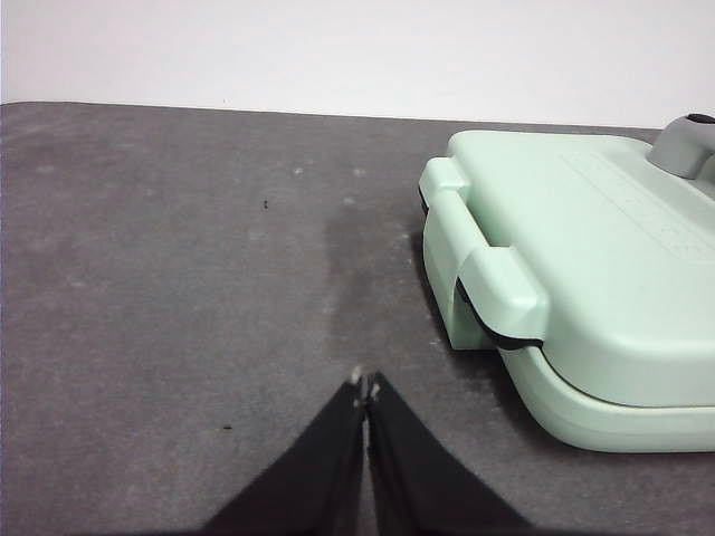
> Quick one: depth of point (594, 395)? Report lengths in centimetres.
21.1 centimetres
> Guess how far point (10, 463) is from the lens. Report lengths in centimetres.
22.5 centimetres
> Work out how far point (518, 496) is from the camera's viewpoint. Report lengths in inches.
9.1 inches
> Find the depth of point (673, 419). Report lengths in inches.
8.5 inches
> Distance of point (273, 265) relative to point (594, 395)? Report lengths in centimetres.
23.6 centimetres
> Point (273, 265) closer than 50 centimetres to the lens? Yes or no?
yes
